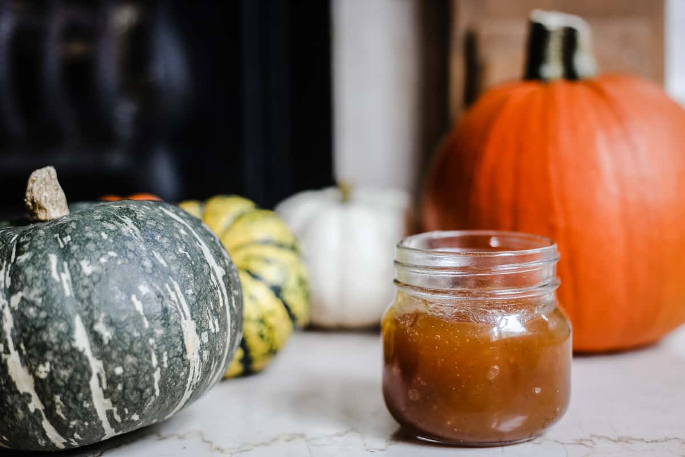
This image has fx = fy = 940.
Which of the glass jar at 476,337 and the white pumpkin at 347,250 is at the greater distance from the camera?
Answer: The white pumpkin
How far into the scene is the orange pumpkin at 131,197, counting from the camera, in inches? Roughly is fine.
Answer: Around 20 in
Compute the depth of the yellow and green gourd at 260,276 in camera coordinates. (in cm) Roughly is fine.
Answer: Around 52 cm
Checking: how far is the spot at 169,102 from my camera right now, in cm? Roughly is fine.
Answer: Around 76 cm
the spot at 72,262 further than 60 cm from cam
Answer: No
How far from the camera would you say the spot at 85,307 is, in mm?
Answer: Around 401 mm
